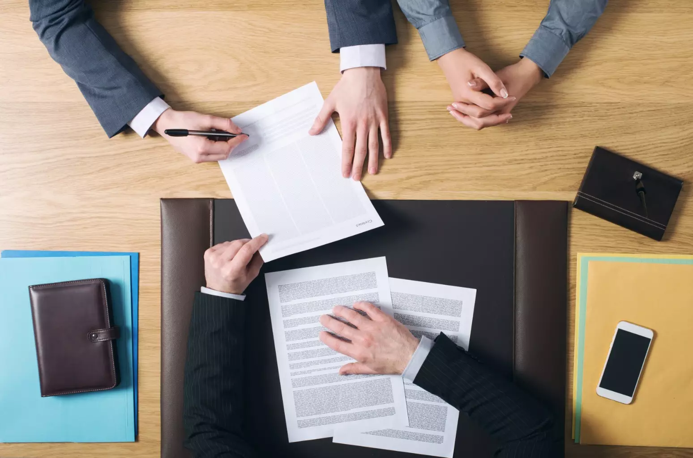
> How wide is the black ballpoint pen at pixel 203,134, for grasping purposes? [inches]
around 0.4 inches
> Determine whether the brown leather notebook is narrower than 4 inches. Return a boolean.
false
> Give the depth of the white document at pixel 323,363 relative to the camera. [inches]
around 37.4 inches
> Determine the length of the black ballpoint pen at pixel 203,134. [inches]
around 5.7 inches
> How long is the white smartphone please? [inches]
around 5.3 inches
